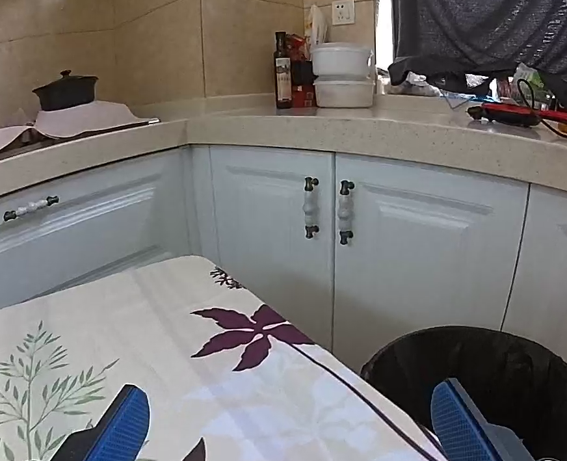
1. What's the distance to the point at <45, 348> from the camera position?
Maybe 35.5 centimeters.
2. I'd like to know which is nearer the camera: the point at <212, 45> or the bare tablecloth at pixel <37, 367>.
The bare tablecloth at pixel <37, 367> is the nearer one.
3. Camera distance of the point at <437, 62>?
Roughly 101.1 centimeters.
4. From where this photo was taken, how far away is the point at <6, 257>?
Approximately 62.9 centimeters.
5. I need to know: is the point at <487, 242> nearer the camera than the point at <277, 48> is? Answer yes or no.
yes
